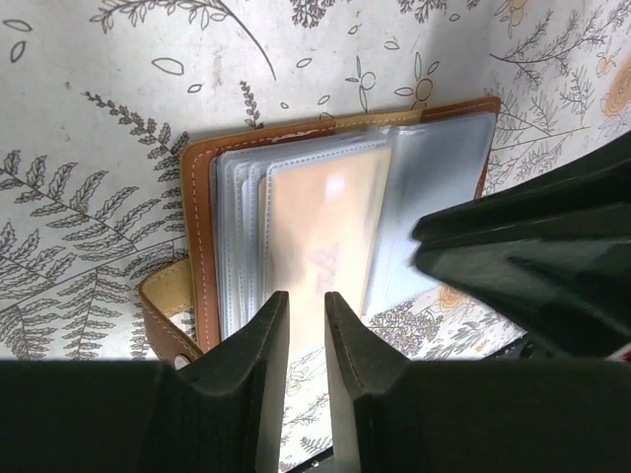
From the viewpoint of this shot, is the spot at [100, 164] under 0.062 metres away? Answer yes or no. No
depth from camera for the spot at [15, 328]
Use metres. 0.123 metres
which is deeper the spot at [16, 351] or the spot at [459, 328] The spot at [459, 328]
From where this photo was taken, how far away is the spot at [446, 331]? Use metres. 0.299 metres
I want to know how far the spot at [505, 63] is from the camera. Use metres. 0.196 metres
